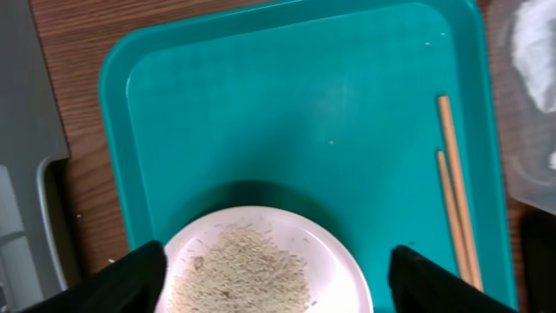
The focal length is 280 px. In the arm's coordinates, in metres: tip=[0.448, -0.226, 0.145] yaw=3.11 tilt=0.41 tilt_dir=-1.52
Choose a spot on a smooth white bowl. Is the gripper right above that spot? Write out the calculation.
Smooth white bowl: pixel (339, 288)
Going straight down, the gripper lands at: (283, 189)
Offset right in the picture ≈ 0.046 m
Offset up in the picture ≈ -0.077 m
Picture right, in the arm's axes = (cos(yaw), sin(yaw)) = (cos(3.11), sin(3.11)) = (-1.000, 0.032)
Picture up, in the arm's axes = (-sin(yaw), cos(yaw)) = (-0.032, -1.000)
Move = offset right × picture right + offset up × picture up = 0.046 × (-1.000, 0.032) + (-0.077) × (-0.032, -1.000) = (-0.044, 0.078) m
New position = tip + move = (0.448, -0.226) + (-0.044, 0.078) = (0.404, -0.148) m
Distance to move = √((-0.044)² + 0.078²) = 0.090 m
Lined up (within 0.02 m)? 0.090 ≥ 0.02, so no
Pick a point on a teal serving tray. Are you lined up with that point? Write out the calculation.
Teal serving tray: pixel (269, 98)
Going straight down, the gripper lands at: (283, 189)
Offset right in the picture ≈ -0.012 m
Offset up in the picture ≈ 0.076 m
Picture right, in the arm's axes = (cos(yaw), sin(yaw)) = (cos(3.11), sin(3.11)) = (-1.000, 0.032)
Picture up, in the arm's axes = (-sin(yaw), cos(yaw)) = (-0.032, -1.000)
Move = offset right × picture right + offset up × picture up = -0.012 × (-1.000, 0.032) + 0.076 × (-0.032, -1.000) = (0.010, -0.076) m
New position = tip + move = (0.448, -0.226) + (0.010, -0.076) = (0.458, -0.302) m
Distance to move = √(0.010² + (-0.076)²) = 0.077 m
Lined up (within 0.02 m)? 0.077 ≥ 0.02, so no
